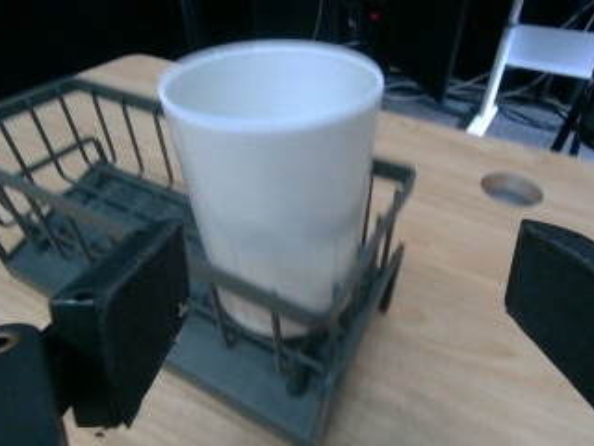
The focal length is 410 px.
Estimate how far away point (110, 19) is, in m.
1.196
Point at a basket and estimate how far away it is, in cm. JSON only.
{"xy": [64, 153], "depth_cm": 27.3}
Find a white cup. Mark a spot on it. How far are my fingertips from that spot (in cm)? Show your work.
Where the fingertips would meet: at (339, 246), depth: about 11.2 cm
White cup: at (271, 101), depth: about 16.9 cm
Forward = object depth - fingertip depth = 16.9 - 11.2 = 5.7 cm
Right of the fingertips: about -2.4 cm
Down from the fingertips: about -5.7 cm
Straight-line distance = sqrt(forward^2 + right^2 + down^2) = sqrt(5.7^2 + (-2.4)^2 + (-5.7)^2) = 8.4 cm
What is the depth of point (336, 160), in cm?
12.0
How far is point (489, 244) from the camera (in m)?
0.291
